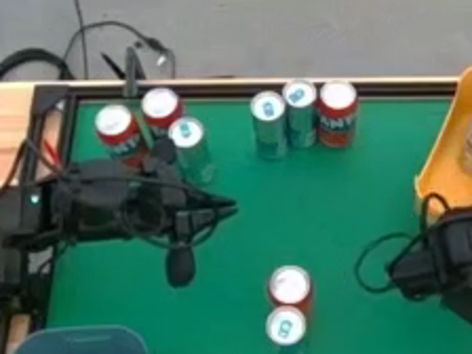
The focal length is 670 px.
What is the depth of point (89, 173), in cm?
73.7
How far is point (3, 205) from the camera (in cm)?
76.5
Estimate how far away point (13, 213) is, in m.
0.765
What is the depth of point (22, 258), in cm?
93.3
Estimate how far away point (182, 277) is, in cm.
80.6
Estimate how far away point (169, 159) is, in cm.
85.5
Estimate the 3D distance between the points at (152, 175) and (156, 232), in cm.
8.2
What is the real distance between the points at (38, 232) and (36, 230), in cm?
0.3
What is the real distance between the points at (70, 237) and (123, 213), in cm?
6.8
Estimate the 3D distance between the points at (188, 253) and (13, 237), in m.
0.198
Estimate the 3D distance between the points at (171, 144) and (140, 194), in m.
0.087
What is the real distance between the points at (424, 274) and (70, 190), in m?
0.420
